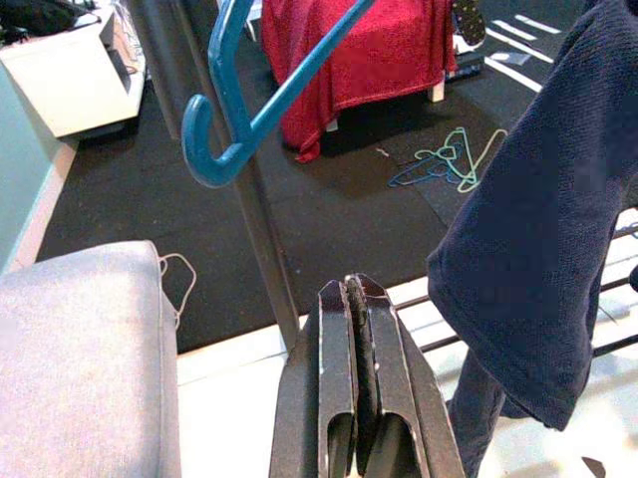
Say the depth of the spot at [589, 98]. Use cm. No need to be exact. Answer: 16 centimetres
I'm wondering how far the spot at [98, 23] is from the spot at [510, 141]. Use cm. No need to be exact. Answer: 187 centimetres
What is the depth value of the spot at [623, 306]? Use cm. No need to be exact. Answer: 93 centimetres
